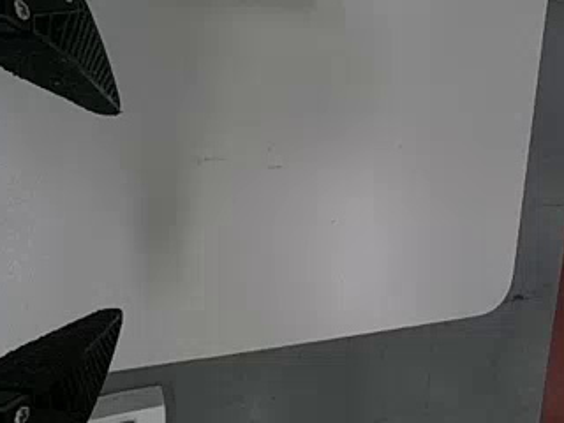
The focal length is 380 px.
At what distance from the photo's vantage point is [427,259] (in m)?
0.347

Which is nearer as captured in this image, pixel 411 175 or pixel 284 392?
pixel 411 175

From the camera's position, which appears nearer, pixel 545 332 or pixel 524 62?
pixel 524 62

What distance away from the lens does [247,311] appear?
0.926 ft

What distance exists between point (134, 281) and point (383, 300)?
0.204 metres

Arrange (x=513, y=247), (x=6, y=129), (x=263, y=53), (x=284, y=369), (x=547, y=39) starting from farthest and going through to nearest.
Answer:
(x=547, y=39) → (x=284, y=369) → (x=513, y=247) → (x=263, y=53) → (x=6, y=129)

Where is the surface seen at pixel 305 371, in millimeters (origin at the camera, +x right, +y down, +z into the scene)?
(80, 542, 1301)

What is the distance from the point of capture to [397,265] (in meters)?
0.334

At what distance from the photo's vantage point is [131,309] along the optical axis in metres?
0.250

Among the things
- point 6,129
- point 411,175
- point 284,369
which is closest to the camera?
point 6,129

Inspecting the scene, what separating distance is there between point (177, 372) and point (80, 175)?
1024 mm

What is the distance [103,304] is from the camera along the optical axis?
24.4cm

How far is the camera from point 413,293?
34.4cm

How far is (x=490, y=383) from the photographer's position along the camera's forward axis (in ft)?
5.688

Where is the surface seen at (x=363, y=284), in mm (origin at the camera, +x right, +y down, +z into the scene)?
(68, 61, 322)

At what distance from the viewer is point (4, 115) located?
0.687 feet

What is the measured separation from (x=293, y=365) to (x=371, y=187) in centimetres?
110.4

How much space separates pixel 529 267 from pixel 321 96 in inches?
71.94

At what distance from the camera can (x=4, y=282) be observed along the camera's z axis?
8.69 inches

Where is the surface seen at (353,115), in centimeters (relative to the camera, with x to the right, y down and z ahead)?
(5.5, -7.4, 29.6)

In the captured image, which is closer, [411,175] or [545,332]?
[411,175]

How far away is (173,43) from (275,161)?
0.335 ft

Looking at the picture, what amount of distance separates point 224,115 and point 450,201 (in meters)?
0.219
